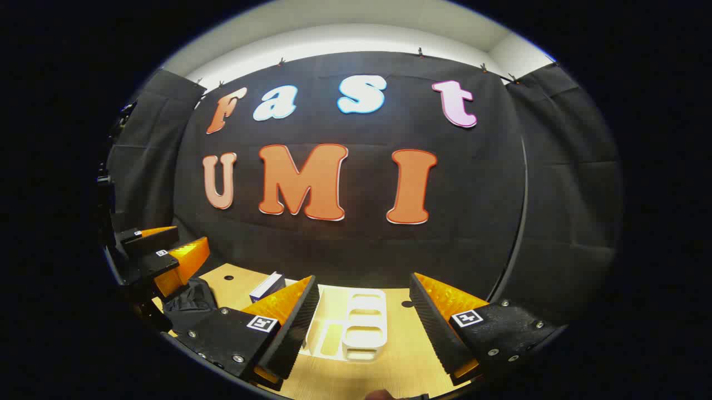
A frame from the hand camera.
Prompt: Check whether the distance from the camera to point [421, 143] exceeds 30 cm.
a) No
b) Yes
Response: b

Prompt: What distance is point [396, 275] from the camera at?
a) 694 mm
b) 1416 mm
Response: a

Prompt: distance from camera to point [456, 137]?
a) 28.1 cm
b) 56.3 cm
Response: b

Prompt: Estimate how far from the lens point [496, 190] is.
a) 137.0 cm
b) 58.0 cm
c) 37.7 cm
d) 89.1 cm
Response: b

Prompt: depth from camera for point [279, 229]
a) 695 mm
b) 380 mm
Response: a

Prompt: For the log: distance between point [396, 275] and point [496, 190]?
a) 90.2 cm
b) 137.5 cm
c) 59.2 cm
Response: c

